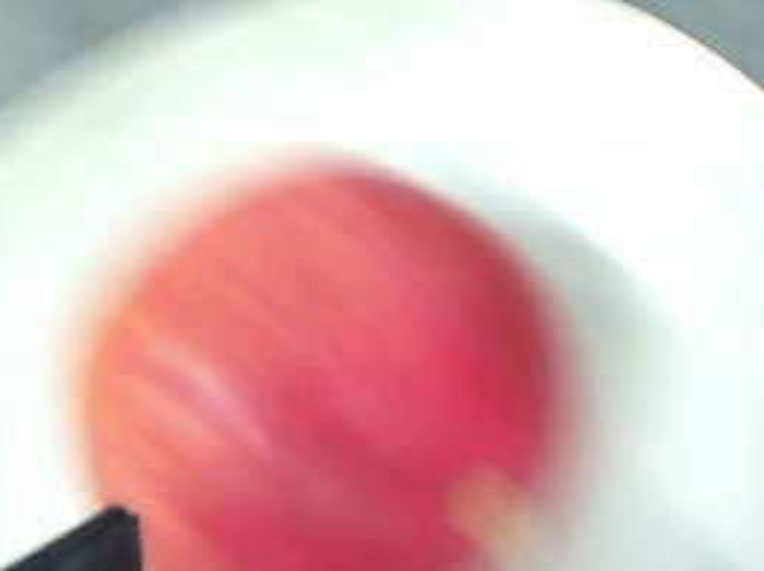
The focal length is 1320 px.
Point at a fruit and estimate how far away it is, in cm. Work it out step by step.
Pixel: (323, 387)
Edge pixels: (118, 502), (537, 292)
Size in pixels = sqrt((537 - 118)**2 + (502 - 292)**2) = 469 px
True size ~ 7.4 cm
Distance from the camera = focal length * true size / size in pixels = 1320 * 7.4 / 469 = 20.8 cm
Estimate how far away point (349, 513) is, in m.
0.20
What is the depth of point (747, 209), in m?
0.24
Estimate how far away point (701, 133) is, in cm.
25.0
